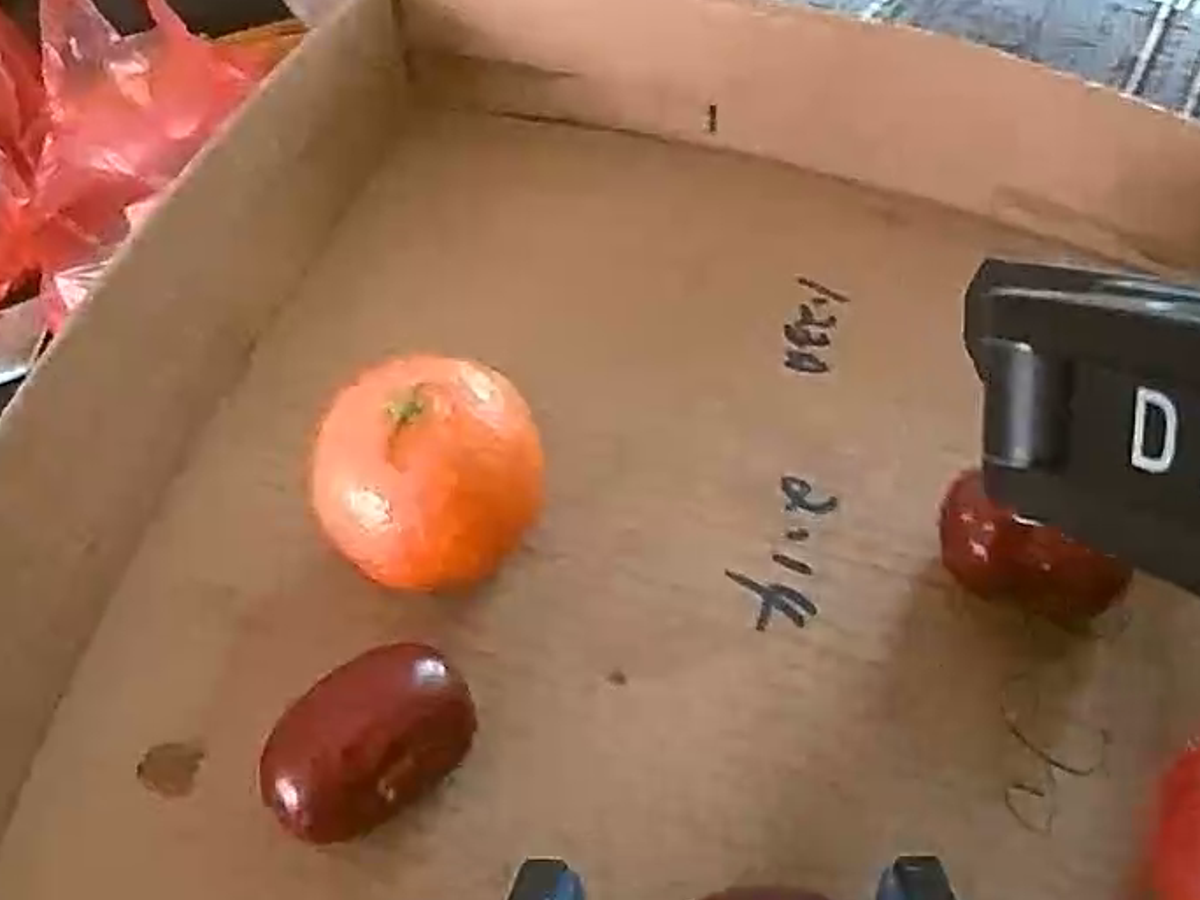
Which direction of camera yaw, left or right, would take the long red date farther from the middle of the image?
right
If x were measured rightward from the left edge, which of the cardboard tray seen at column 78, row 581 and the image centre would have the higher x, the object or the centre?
the centre
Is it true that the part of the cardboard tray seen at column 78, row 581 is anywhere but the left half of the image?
no
